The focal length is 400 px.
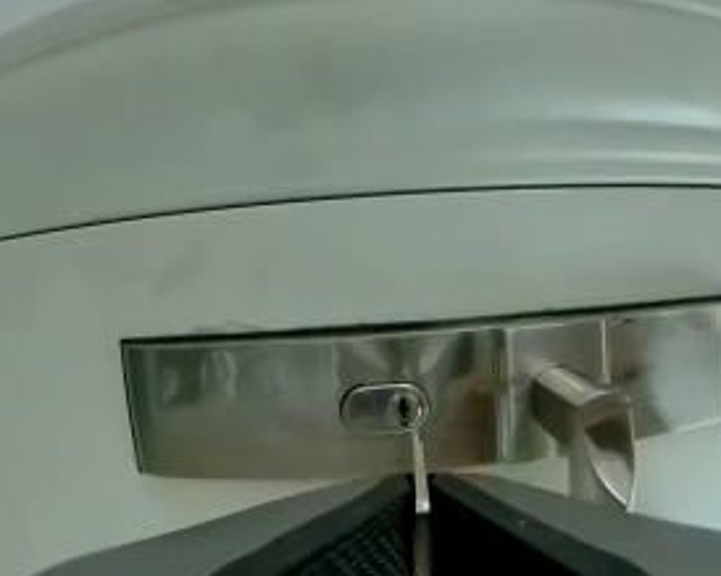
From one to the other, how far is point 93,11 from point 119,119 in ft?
0.22

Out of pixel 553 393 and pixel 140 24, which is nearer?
pixel 553 393

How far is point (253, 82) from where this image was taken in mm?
165

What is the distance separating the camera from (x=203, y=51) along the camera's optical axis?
16.5cm

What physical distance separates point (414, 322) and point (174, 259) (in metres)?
0.11

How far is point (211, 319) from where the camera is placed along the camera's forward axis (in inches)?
6.90

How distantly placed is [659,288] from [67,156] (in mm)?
302

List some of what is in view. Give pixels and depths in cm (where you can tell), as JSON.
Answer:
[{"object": "thin silver key", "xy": [419, 466]}, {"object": "brushed metal lock plate", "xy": [232, 398], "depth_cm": 17.4}, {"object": "lever door handle", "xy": [588, 427], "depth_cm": 11.2}, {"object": "keyhole", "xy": [390, 403], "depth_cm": 16.7}]

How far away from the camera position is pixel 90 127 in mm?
174

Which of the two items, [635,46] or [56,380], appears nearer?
[635,46]

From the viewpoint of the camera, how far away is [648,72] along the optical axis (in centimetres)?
14.9

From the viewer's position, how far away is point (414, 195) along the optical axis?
6.59 inches

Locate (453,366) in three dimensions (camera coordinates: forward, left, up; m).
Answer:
(0.164, -0.039, -0.034)

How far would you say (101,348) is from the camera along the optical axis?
0.18 metres

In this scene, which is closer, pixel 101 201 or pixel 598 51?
pixel 598 51

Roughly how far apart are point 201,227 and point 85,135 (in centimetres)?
8.2

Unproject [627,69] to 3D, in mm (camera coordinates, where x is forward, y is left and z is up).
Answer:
(151, -125, 106)

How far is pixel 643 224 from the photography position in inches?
6.39
